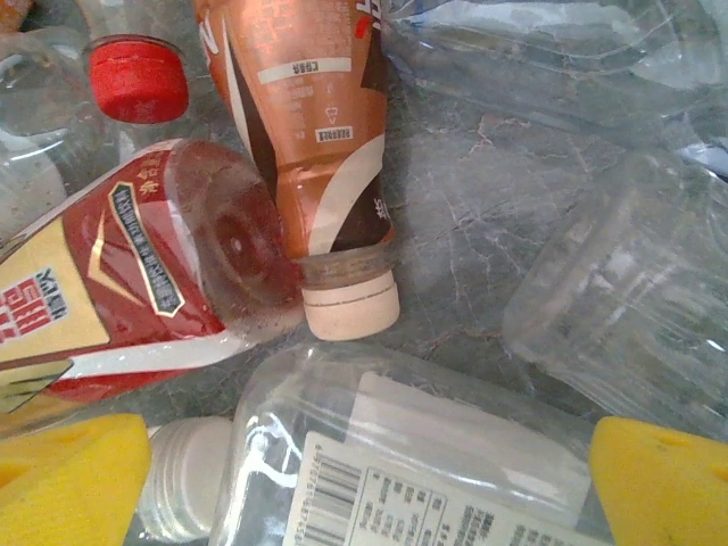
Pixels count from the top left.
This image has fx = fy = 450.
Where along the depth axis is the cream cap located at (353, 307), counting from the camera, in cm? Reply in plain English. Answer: The cream cap located at (353, 307) lies at roughly 14.1 cm from the camera.
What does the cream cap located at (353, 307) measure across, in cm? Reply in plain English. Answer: The span of the cream cap located at (353, 307) from edge to edge is 1.7 cm.
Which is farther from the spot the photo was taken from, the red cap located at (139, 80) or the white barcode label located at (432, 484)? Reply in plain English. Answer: When the red cap located at (139, 80) and the white barcode label located at (432, 484) are compared by camera distance, the farther is the red cap.
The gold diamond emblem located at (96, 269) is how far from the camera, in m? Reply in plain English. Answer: Seen from the camera, the gold diamond emblem located at (96, 269) lies at a depth of 0.123 m.
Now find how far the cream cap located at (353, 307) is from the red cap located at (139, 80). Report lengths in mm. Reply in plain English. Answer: The red cap located at (139, 80) and the cream cap located at (353, 307) sit about 102 mm from each other.
